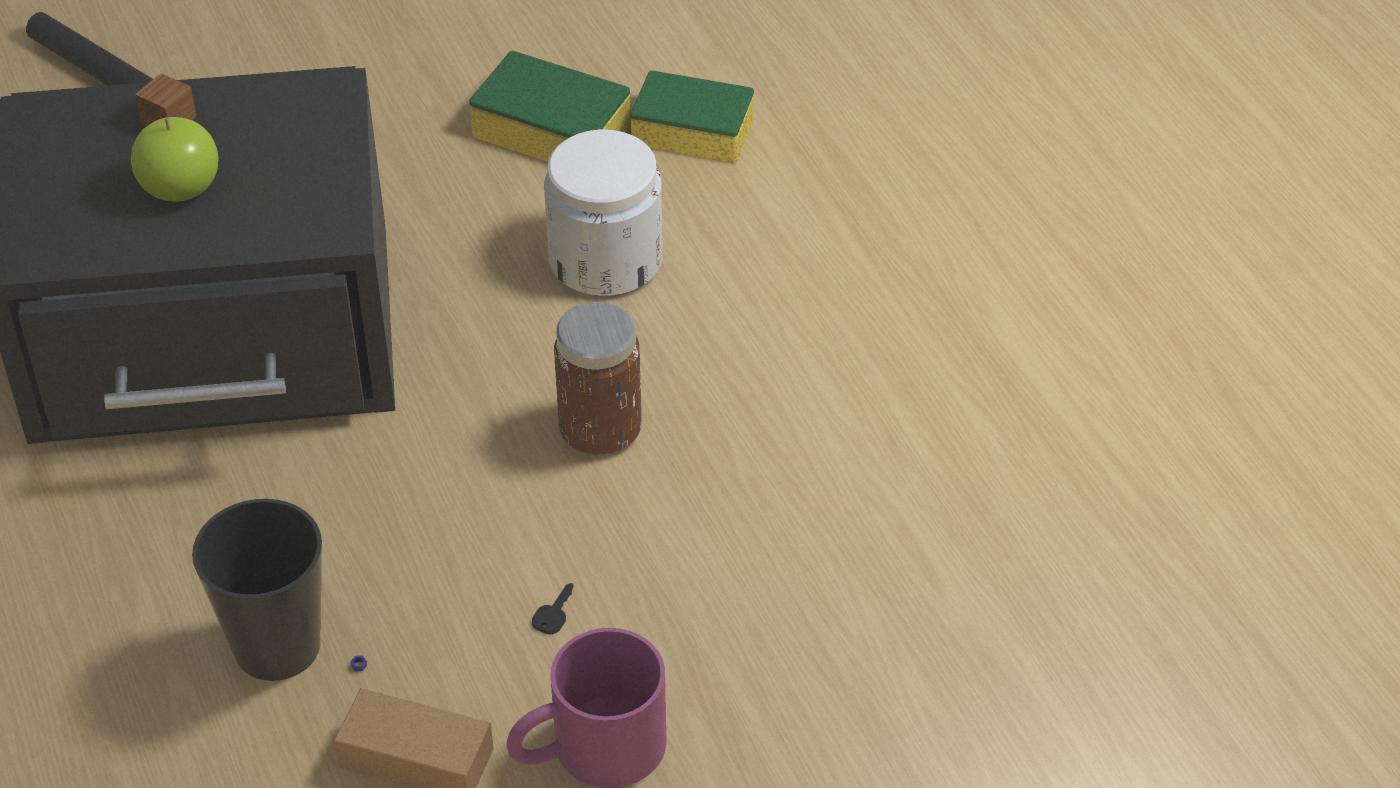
range to the cup at [260, 564]: 173 centimeters.
the cup at [260, 564]–the box at [412, 743] distance: 18 centimeters.
the point at [484, 753] to the sponge at [693, 116] straight line: 63 centimeters.
the box at [412, 743] camera depth: 165 centimeters.
measured distance the point at [544, 711] to the point at [876, 590]: 28 centimeters.
the point at [96, 251] to the point at [319, 620] straight line: 31 centimeters.
the sponge at [693, 116] depth estimate: 206 centimeters.
